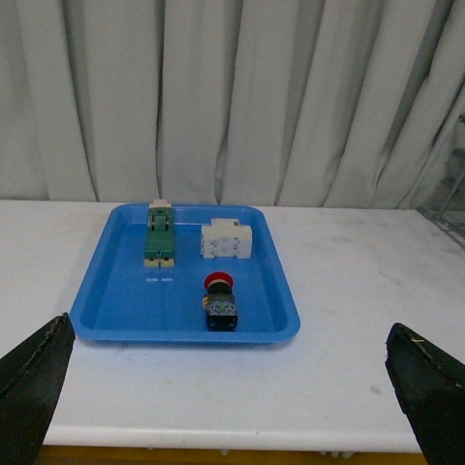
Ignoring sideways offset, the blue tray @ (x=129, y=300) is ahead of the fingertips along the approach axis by 32.1 centimeters.
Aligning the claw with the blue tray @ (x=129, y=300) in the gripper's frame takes 8.6 centimeters left and 25.5 centimeters down.
